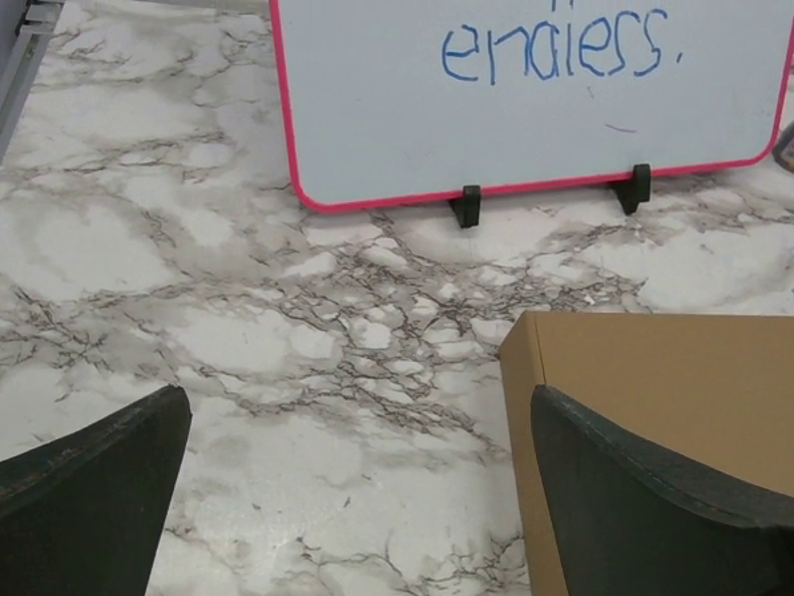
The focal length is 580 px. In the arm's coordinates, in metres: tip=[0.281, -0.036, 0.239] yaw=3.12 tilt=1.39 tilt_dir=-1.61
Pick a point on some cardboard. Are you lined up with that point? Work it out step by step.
Cardboard: at (781, 398)
Where the gripper would land if it went straight down: (326, 543)
Gap right in the image ≈ 0.275 m
Gap up in the image ≈ 0.078 m
Image right, in the arm's axes = (cos(yaw), sin(yaw)) = (cos(3.12), sin(3.12)) = (-1.000, 0.022)
Image up, in the arm's axes = (-sin(yaw), cos(yaw)) = (-0.022, -1.000)
Move = gap right · image right + gap up · image up = 0.275 · (-1.000, 0.022) + 0.078 · (-0.022, -1.000) = (-0.277, -0.072) m
Goal = tip + move = (0.281, -0.036) + (-0.277, -0.072) = (0.004, -0.108) m
Distance to move = √((-0.277)² + (-0.072)²) = 0.286 m
Lined up (within 0.02 m)? 0.286 ≥ 0.02, so no
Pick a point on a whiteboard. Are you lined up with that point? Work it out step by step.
Whiteboard: at (507, 96)
Where the gripper would land if it went straight down: (326, 543)
Gap right in the image ≈ 0.117 m
Gap up in the image ≈ 0.304 m
Image right, in the arm's axes = (cos(yaw), sin(yaw)) = (cos(3.12), sin(3.12)) = (-1.000, 0.022)
Image up, in the arm's axes = (-sin(yaw), cos(yaw)) = (-0.022, -1.000)
Move = gap right · image right + gap up · image up = 0.117 · (-1.000, 0.022) + 0.304 · (-0.022, -1.000) = (-0.124, -0.301) m
Goal = tip + move = (0.281, -0.036) + (-0.124, -0.301) = (0.157, -0.337) m
Distance to move = √((-0.124)² + (-0.301)²) = 0.326 m
Lined up (within 0.02 m)? 0.326 ≥ 0.02, so no
